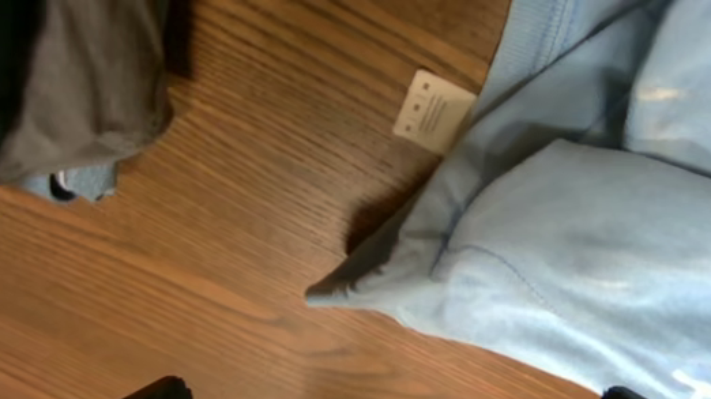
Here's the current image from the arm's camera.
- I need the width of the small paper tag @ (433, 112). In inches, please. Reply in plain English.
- The breadth of the small paper tag @ (433, 112) is about 0.9 in.
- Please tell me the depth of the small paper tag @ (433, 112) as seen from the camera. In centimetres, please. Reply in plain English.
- The small paper tag @ (433, 112) sits 16.6 cm from the camera.
